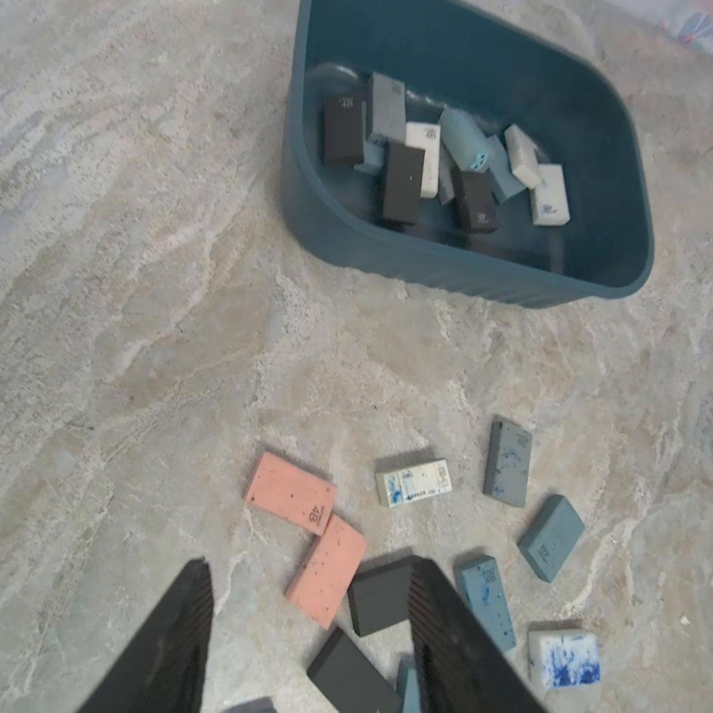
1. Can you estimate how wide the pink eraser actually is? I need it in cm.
2.5 cm
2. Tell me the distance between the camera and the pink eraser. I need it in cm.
21.9 cm
